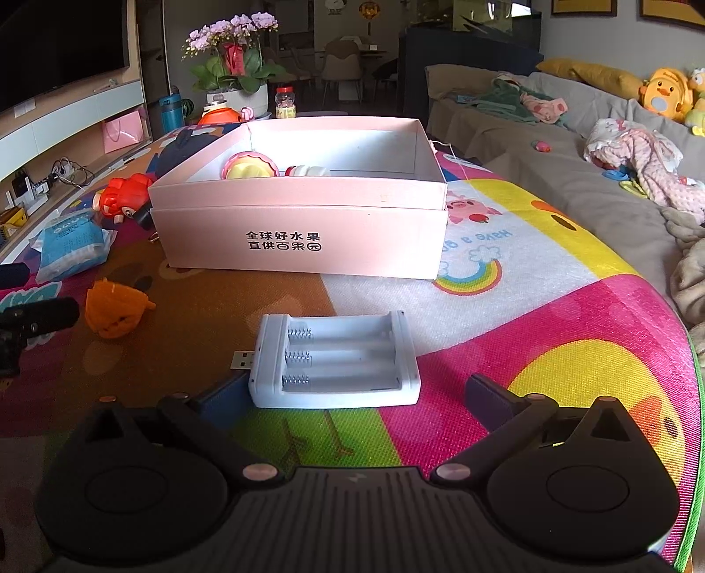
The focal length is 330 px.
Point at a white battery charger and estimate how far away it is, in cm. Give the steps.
Position in the image: (335, 359)
Edge pixels: (252, 363), (415, 358)
Apparent span = √((415 − 252)² + (363 − 358)²) = 163 px
True span ≈ 7.3 cm
Depth = focal length × true span / apparent span = 330 × 7.3 / 163 = 14.8 cm
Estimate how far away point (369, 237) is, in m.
0.19
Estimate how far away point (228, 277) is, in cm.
21.3
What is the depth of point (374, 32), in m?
3.76
